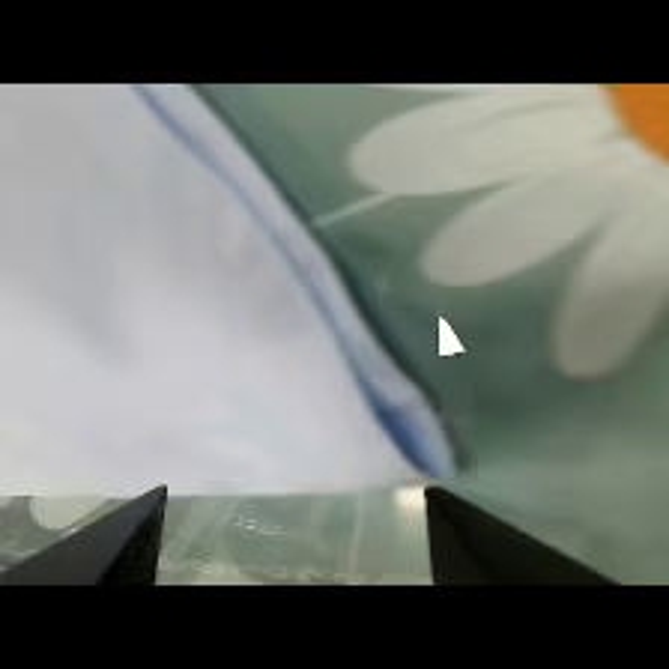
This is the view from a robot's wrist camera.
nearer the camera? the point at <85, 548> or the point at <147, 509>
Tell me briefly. The point at <85, 548> is closer to the camera.
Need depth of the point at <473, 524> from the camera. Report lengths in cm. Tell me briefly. Roughly 16.5 centimetres.
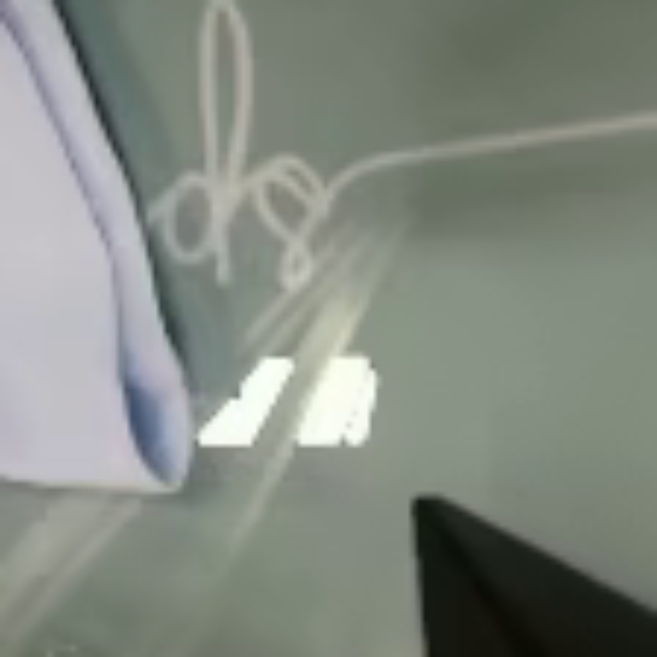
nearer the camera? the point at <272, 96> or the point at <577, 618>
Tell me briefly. The point at <577, 618> is closer to the camera.
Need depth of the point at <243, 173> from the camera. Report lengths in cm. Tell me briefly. Roughly 20.4 centimetres.
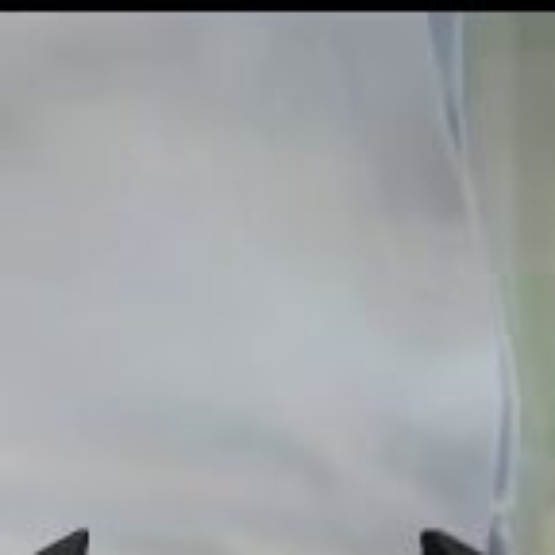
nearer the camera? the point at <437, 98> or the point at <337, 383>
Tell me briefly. The point at <437, 98> is closer to the camera.
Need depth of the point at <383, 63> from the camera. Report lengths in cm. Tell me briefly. Roughly 17.3 centimetres.
